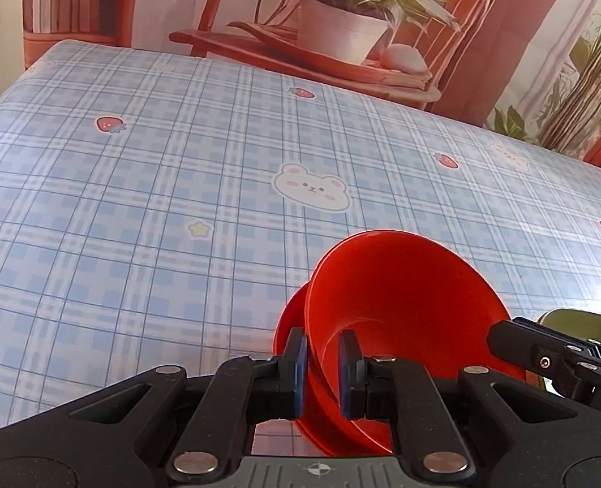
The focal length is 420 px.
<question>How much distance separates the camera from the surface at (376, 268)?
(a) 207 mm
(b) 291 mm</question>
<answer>(a)</answer>
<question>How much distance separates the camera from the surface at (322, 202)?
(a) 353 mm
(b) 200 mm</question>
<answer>(a)</answer>
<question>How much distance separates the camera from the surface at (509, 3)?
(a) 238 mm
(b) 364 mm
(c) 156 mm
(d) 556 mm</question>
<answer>(d)</answer>
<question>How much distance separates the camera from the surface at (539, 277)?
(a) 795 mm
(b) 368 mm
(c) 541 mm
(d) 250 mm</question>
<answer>(b)</answer>
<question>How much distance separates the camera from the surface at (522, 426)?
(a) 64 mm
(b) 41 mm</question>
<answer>(a)</answer>
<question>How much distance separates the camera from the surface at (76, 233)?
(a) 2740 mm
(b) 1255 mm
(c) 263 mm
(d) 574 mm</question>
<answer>(c)</answer>
